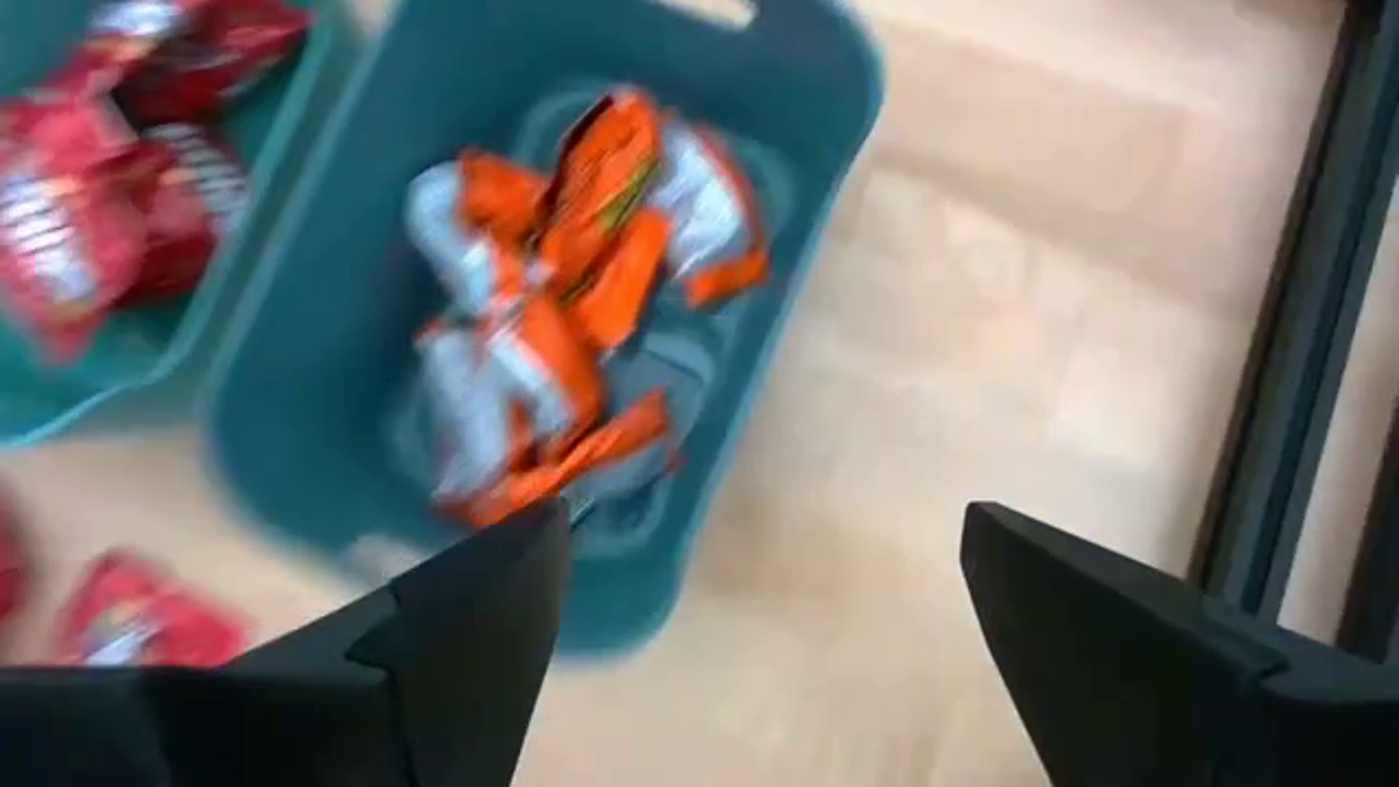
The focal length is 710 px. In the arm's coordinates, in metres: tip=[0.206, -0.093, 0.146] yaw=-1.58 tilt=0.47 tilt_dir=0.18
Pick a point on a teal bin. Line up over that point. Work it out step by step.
Teal bin: at (484, 73)
Going straight down, the gripper lands at: (769, 489)
Error right in the image ≈ -0.097 m
Error up in the image ≈ 0.142 m
Image right, in the arm's axes = (cos(yaw), sin(yaw)) = (cos(-1.58), sin(-1.58)) = (-0.009, -1.000)
Image up, in the arm's axes = (-sin(yaw), cos(yaw)) = (1.000, -0.009)
Move = error right × image right + error up × image up = -0.097 × (-0.009, -1.000) + 0.142 × (1.000, -0.009) = (0.143, 0.096) m
New position = tip + move = (0.206, -0.093) + (0.143, 0.096) = (0.349, 0.003) m
Length of the move = √(0.143² + 0.096²) = 0.172 m
Lined up to begin with (within 0.02 m)? 0.172 ≥ 0.02, so no
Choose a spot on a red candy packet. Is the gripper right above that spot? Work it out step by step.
Red candy packet: at (210, 64)
Going straight down, the gripper lands at: (769, 489)
Error right in the image ≈ -0.202 m
Error up in the image ≈ 0.152 m
Image right, in the arm's axes = (cos(yaw), sin(yaw)) = (cos(-1.58), sin(-1.58)) = (-0.009, -1.000)
Image up, in the arm's axes = (-sin(yaw), cos(yaw)) = (1.000, -0.009)
Move = error right × image right + error up × image up = -0.202 × (-0.009, -1.000) + 0.152 × (1.000, -0.009) = (0.154, 0.201) m
New position = tip + move = (0.206, -0.093) + (0.154, 0.201) = (0.360, 0.108) m
Length of the move = √(0.154² + 0.201²) = 0.253 m
Lined up (within 0.02 m)? 0.253 ≥ 0.02, so no
